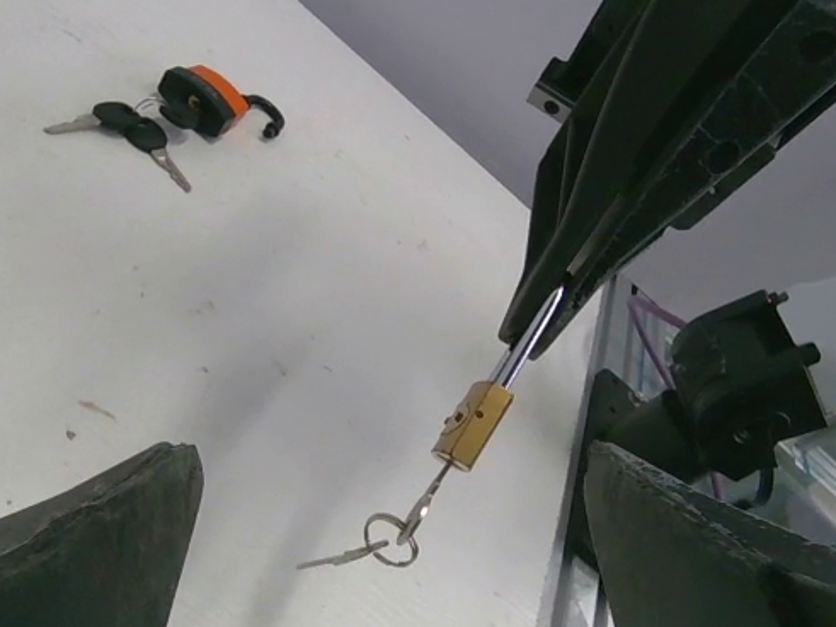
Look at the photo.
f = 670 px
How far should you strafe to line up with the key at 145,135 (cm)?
Left: 14.1 cm

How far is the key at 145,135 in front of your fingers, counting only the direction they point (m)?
About 0.263 m

